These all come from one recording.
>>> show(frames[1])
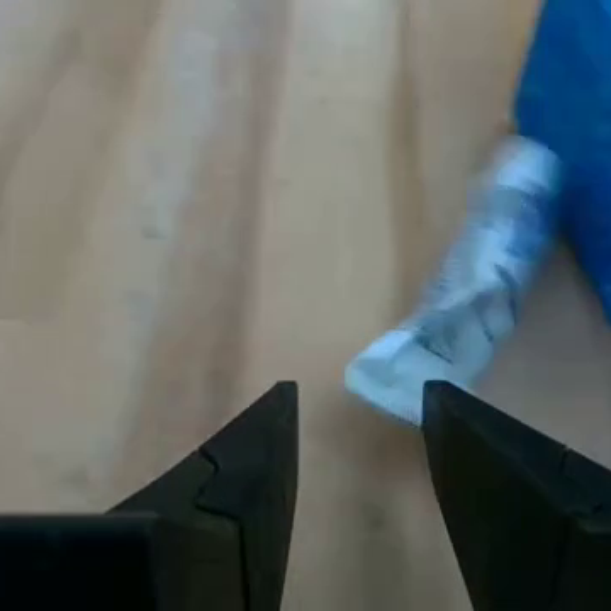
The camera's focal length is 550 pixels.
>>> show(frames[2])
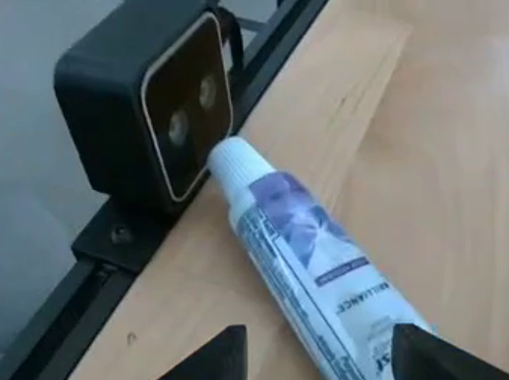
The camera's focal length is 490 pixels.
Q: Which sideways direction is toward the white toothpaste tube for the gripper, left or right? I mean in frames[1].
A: Right.
